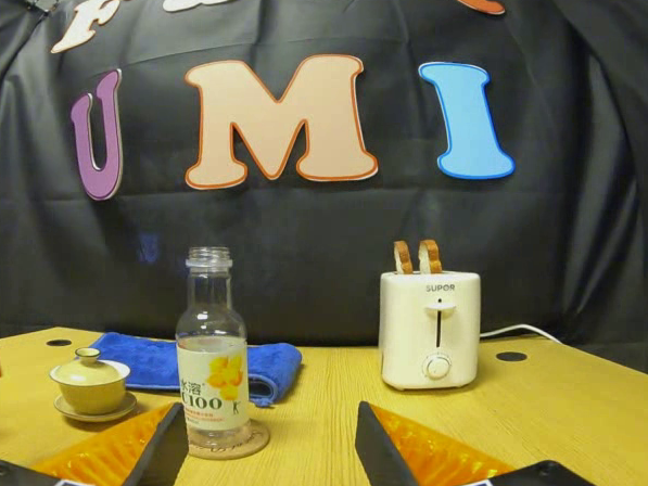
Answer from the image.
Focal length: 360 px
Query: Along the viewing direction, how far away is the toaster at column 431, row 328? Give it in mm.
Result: ~396 mm.
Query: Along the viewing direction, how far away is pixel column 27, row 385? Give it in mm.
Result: ~303 mm.
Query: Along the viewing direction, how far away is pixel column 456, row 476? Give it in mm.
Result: ~79 mm.
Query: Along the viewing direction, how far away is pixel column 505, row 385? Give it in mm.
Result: ~388 mm.
